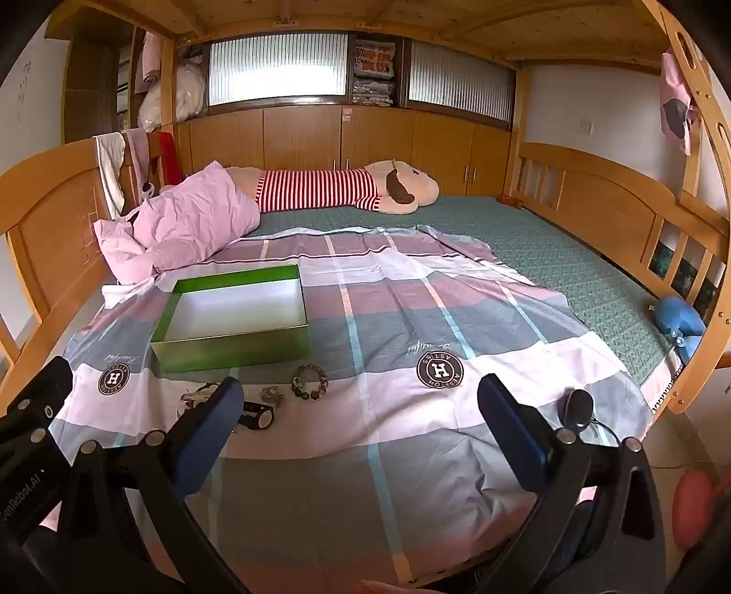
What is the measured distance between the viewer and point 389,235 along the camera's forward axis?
89.4 centimetres

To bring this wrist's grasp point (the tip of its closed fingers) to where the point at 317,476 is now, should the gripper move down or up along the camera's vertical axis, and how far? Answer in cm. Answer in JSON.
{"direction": "down", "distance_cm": 18.4}

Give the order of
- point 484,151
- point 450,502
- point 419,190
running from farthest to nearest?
point 484,151 > point 419,190 > point 450,502

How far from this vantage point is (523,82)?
1123mm

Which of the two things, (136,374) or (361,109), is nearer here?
(136,374)

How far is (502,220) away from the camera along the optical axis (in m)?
1.19

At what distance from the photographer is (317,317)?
1.833 feet

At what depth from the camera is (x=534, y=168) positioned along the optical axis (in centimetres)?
130.5

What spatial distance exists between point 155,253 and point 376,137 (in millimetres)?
1160

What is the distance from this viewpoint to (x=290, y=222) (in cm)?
101.4

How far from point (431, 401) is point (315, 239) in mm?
639

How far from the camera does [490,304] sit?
593 millimetres

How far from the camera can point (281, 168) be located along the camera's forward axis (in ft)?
4.13

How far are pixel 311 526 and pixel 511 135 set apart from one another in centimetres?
199.5

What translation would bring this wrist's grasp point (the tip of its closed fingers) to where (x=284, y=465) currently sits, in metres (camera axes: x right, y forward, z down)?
(-0.098, 0.173, 0.177)

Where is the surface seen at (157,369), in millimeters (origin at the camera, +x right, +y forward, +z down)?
(-371, 401, 131)

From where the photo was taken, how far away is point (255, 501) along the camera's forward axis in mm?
255

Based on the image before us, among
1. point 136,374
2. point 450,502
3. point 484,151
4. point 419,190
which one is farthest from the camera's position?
point 484,151

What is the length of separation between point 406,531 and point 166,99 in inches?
65.35

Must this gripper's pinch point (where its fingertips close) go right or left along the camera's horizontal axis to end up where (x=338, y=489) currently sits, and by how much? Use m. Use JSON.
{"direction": "left", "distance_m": 0.029}

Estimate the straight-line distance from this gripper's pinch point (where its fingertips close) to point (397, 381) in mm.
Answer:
321

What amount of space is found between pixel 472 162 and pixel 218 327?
5.202 feet

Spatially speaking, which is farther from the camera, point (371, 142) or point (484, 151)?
point (484, 151)

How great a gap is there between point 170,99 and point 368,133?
102.8cm

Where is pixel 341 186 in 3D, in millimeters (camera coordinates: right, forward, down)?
(-84, 1150, -481)

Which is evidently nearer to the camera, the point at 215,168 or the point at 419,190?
the point at 215,168

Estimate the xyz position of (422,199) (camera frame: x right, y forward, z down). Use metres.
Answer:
(0.271, 1.178, -0.435)
